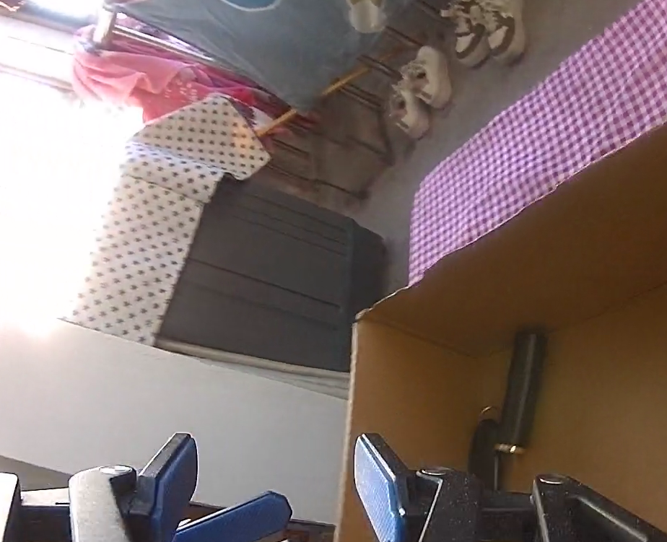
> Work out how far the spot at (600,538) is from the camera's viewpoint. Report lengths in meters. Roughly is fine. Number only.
0.07
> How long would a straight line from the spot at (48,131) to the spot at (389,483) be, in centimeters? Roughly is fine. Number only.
207
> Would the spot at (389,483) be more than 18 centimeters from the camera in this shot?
No
